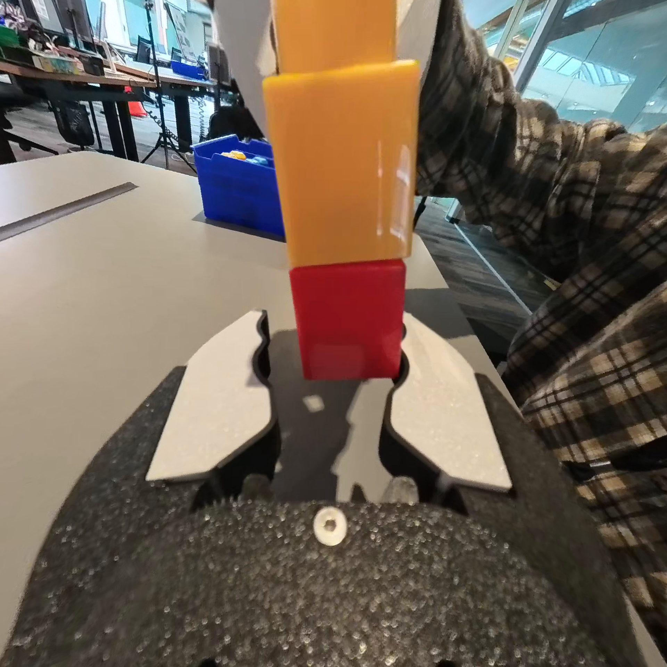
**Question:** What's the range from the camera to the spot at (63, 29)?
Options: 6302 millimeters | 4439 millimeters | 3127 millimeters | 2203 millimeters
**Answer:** 2203 millimeters

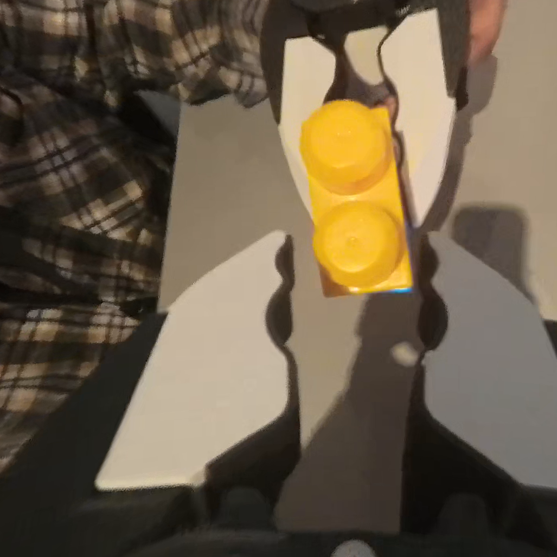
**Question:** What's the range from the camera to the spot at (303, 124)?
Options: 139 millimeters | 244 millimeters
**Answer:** 139 millimeters

